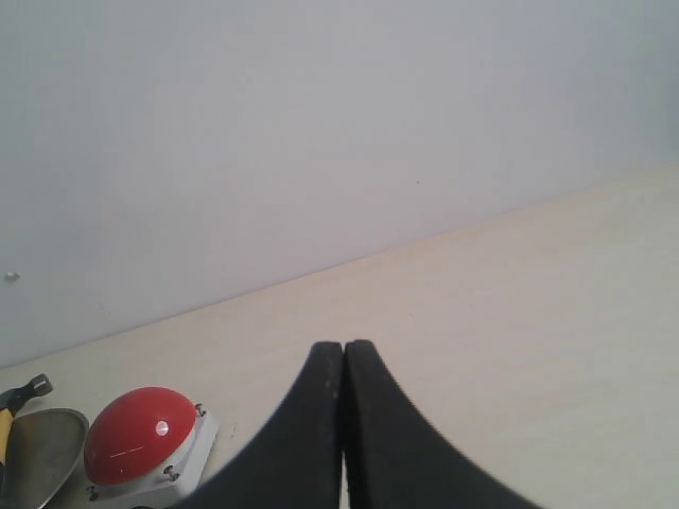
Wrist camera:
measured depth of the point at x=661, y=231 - 536 millimetres
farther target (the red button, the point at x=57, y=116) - The point at x=57, y=116
